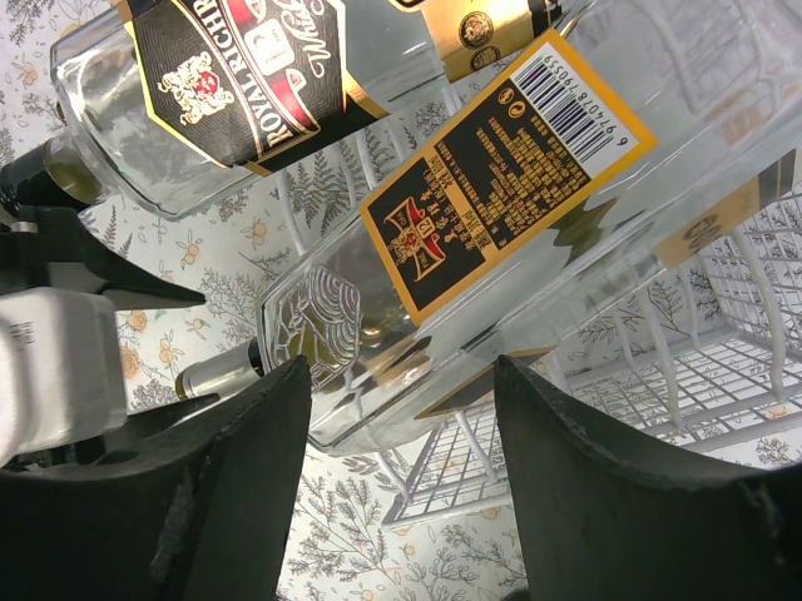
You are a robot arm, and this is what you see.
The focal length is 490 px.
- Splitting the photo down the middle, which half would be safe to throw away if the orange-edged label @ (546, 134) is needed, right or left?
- Left
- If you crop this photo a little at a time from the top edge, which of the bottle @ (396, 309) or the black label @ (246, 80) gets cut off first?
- The black label
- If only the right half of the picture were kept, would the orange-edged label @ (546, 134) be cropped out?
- No
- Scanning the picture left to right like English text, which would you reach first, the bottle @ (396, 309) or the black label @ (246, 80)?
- The black label
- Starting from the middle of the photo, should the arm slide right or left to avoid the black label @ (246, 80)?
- Right
